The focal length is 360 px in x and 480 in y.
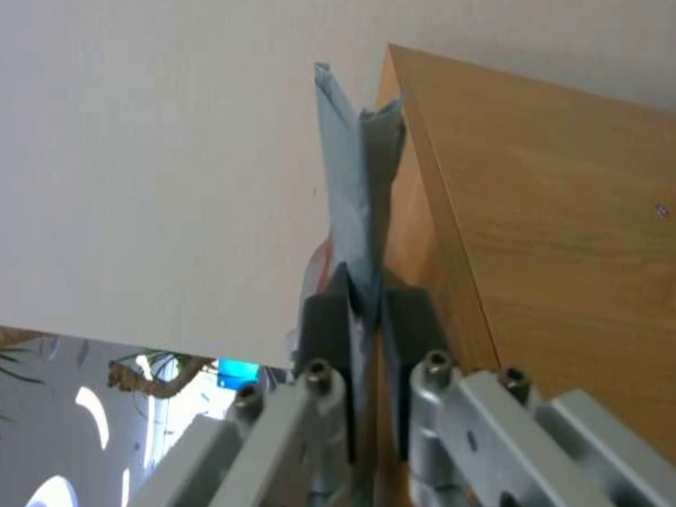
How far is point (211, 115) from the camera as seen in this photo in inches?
15.45

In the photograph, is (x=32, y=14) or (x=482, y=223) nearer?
(x=482, y=223)

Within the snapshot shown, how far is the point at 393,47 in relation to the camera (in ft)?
1.080

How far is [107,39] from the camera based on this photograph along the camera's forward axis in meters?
0.356

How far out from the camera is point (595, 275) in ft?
0.533

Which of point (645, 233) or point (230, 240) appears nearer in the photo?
point (645, 233)

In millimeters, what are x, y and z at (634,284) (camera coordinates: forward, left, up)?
(164, -134, -10)

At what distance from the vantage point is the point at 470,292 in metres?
0.143

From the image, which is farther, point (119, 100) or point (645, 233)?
point (119, 100)

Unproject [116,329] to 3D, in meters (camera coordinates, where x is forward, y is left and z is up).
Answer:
(0.550, 0.337, -0.087)

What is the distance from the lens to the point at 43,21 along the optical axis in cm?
34.8

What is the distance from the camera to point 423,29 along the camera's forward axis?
1.150ft

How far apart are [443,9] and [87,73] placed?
36.2 cm

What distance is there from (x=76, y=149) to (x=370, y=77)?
337mm

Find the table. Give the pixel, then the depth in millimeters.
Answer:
(559, 227), 180 millimeters

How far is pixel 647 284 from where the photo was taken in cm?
16.6

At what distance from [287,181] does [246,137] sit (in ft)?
0.195

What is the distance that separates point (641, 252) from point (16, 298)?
2.290ft

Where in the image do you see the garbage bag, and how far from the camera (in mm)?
[357,197], 116 mm
